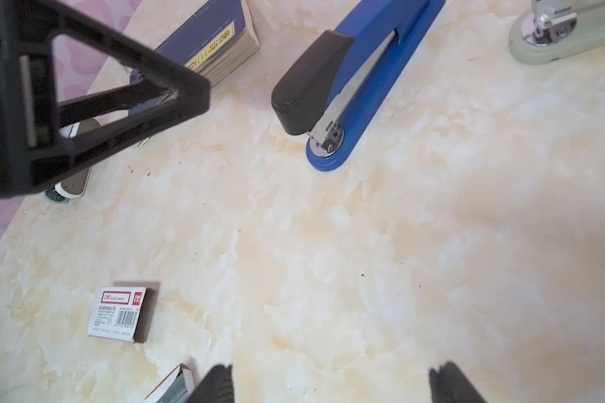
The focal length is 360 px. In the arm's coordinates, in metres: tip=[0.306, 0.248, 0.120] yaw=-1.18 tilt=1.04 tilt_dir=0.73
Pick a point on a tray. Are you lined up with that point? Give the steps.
Tray: at (170, 393)
Where the gripper would land if it went straight down: (437, 381)
Gap right in the picture ≈ -0.185 m
Gap up in the picture ≈ -0.005 m
Picture right, in the arm's axes = (cos(yaw), sin(yaw)) = (cos(-1.18), sin(-1.18)) = (0.381, -0.925)
Picture up, in the arm's axes = (-sin(yaw), cos(yaw)) = (0.925, 0.381)
Move = gap right × picture right + gap up × picture up = -0.185 × (0.381, -0.925) + (-0.005) × (0.925, 0.381) = (-0.075, 0.169) m
Goal = tip + move = (0.306, 0.248) + (-0.075, 0.169) = (0.231, 0.417) m
Distance to move = √((-0.075)² + 0.169²) = 0.185 m
Lined up (within 0.02 m)? 0.185 ≥ 0.02, so no
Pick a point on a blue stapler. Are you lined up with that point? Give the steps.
Blue stapler: at (369, 62)
Where the gripper would land if it went straight down: (437, 381)
Gap right in the picture ≈ -0.014 m
Gap up in the picture ≈ 0.189 m
Picture right, in the arm's axes = (cos(yaw), sin(yaw)) = (cos(-1.18), sin(-1.18)) = (0.381, -0.925)
Picture up, in the arm's axes = (-sin(yaw), cos(yaw)) = (0.925, 0.381)
Move = gap right × picture right + gap up × picture up = -0.014 × (0.381, -0.925) + 0.189 × (0.925, 0.381) = (0.169, 0.085) m
Goal = tip + move = (0.306, 0.248) + (0.169, 0.085) = (0.475, 0.333) m
Distance to move = √(0.169² + 0.085²) = 0.189 m
Lined up (within 0.02 m)? 0.189 ≥ 0.02, so no
